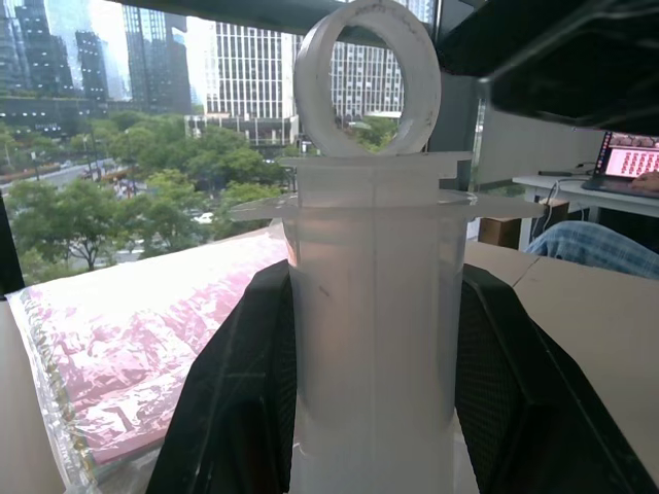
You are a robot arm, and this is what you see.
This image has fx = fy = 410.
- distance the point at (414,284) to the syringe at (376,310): 0.9 centimetres.
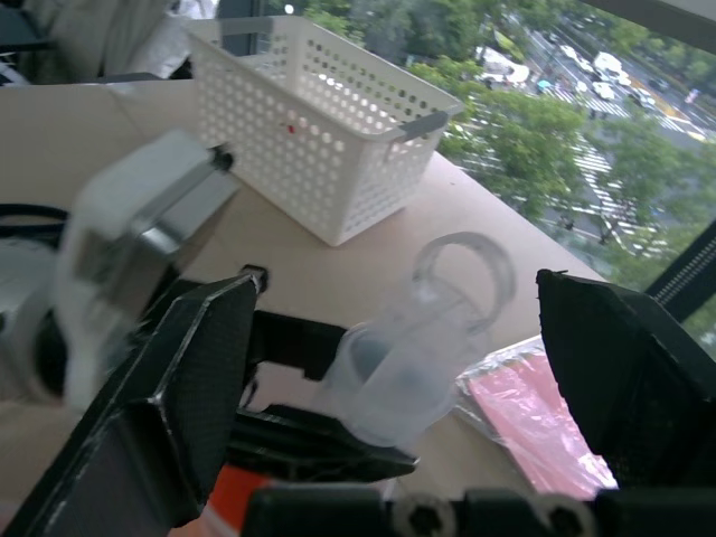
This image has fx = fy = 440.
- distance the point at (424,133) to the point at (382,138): 7.6 centimetres.
